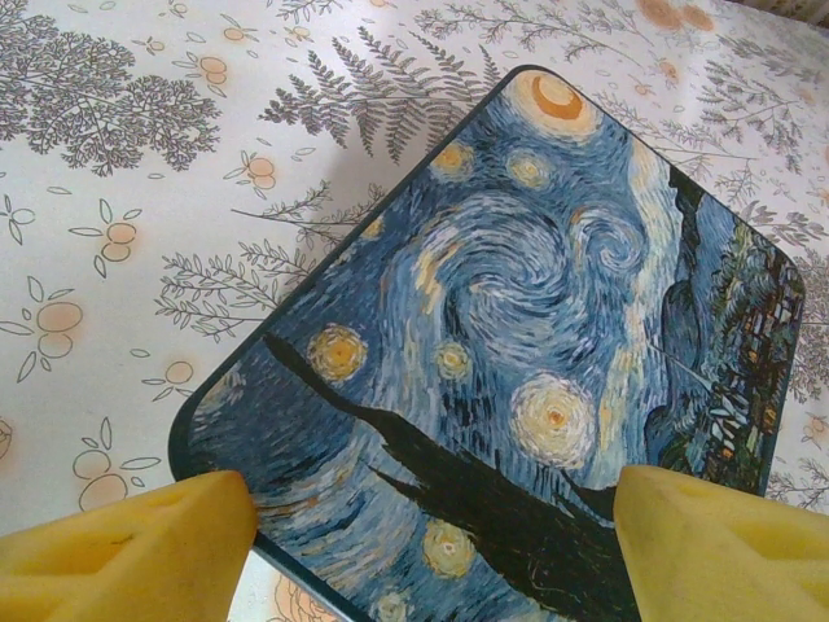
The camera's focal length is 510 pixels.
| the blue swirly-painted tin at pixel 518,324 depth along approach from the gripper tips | 1.8 in |
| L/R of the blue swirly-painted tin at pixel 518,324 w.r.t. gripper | Right |
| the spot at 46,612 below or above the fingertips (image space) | Below |
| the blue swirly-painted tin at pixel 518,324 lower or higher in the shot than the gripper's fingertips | Higher |
